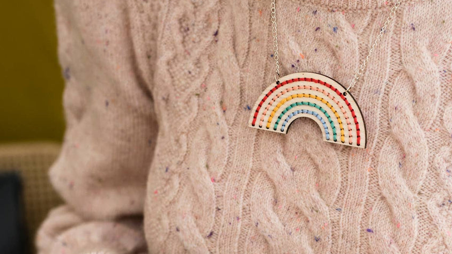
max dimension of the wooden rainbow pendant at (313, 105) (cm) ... 6
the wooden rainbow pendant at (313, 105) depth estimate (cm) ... 49
